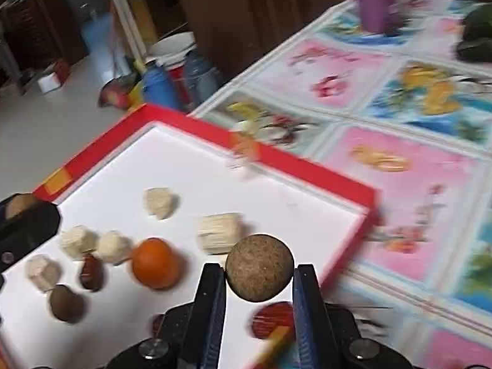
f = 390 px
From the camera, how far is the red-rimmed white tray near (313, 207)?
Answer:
27.1 cm
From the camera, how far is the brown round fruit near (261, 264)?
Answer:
11.5 cm
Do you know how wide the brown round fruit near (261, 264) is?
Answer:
2.2 cm
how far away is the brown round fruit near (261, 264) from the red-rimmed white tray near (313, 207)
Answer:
16.1 cm
